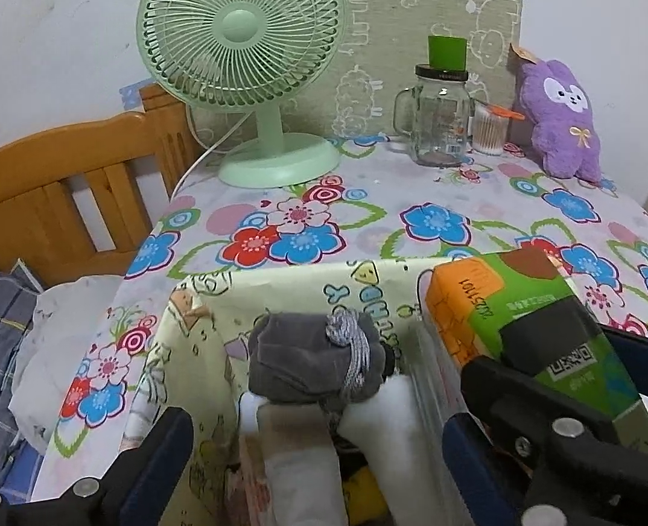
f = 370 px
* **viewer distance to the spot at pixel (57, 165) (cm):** 56.2
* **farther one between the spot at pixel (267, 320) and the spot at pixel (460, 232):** spot at pixel (460, 232)
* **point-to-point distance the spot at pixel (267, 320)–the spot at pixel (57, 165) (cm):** 67.8
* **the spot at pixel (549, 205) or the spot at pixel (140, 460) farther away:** spot at pixel (549, 205)
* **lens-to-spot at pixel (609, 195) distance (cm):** 44.8
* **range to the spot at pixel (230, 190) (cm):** 47.1
